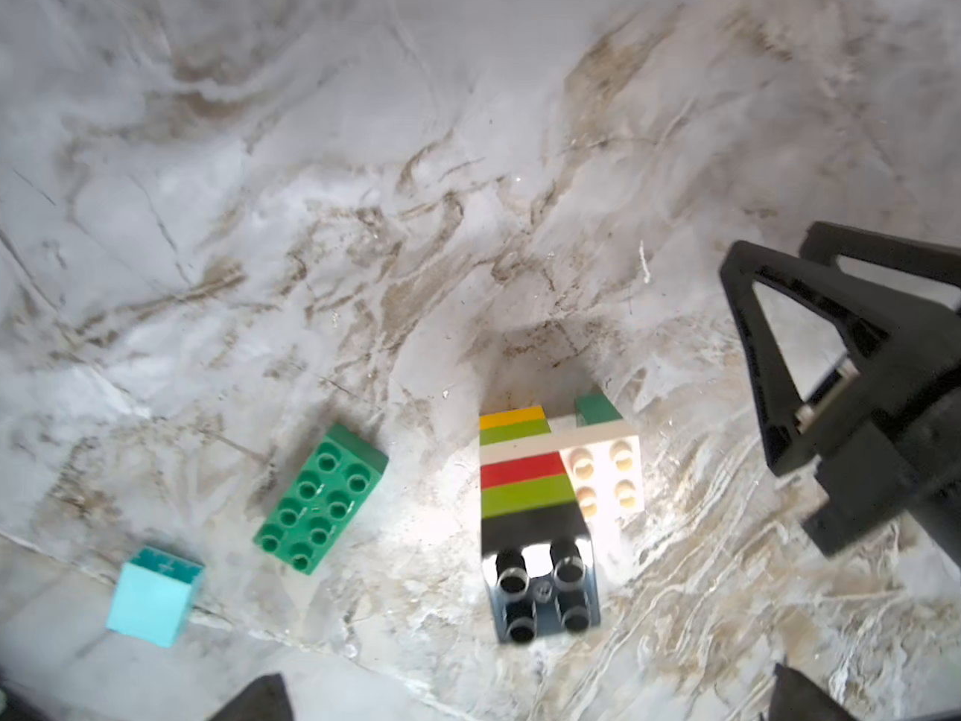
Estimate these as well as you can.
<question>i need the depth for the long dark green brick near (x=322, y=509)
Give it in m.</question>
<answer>0.236 m</answer>
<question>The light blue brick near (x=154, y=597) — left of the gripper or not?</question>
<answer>yes</answer>
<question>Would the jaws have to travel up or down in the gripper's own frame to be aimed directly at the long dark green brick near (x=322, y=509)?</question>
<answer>down</answer>
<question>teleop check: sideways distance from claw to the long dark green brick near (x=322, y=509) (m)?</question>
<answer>left 0.097 m</answer>
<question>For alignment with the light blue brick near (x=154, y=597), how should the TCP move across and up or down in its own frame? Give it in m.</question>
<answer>left 0.183 m and down 0.098 m</answer>
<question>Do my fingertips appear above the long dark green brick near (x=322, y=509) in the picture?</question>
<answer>no</answer>
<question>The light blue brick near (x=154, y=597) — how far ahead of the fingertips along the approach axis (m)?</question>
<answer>0.119 m</answer>
